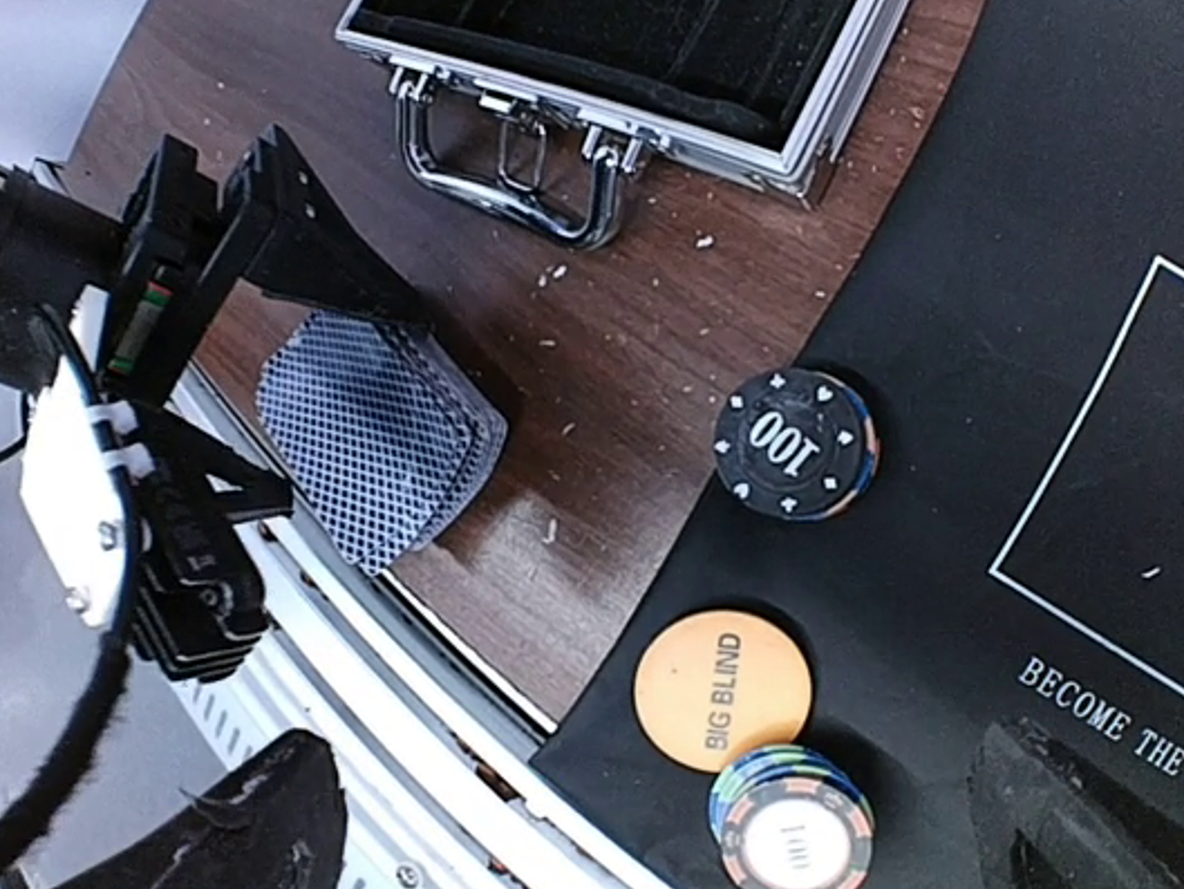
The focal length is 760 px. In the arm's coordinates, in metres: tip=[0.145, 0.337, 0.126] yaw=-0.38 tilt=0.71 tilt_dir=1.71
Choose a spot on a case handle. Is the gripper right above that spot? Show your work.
Case handle: at (509, 200)
Going straight down, the gripper lands at: (822, 648)
Offset right in the image ~ -0.096 m
Offset up in the image ~ 0.144 m
Image right, in the arm's axes = (cos(yaw), sin(yaw)) = (cos(-0.38), sin(-0.38)) = (0.929, -0.371)
Image up, in the arm's axes = (-sin(yaw), cos(yaw)) = (0.371, 0.929)
Move = offset right * image right + offset up * image up = -0.096 * (0.929, -0.371) + 0.144 * (0.371, 0.929) = (-0.036, 0.169) m
Target = tip + move = (0.145, 0.337) + (-0.036, 0.169) = (0.109, 0.506) m
Distance to move = sqrt((-0.036)**2 + 0.169**2) = 0.173 m
Lined up (within 0.02 m)? 0.173 >= 0.02, so no
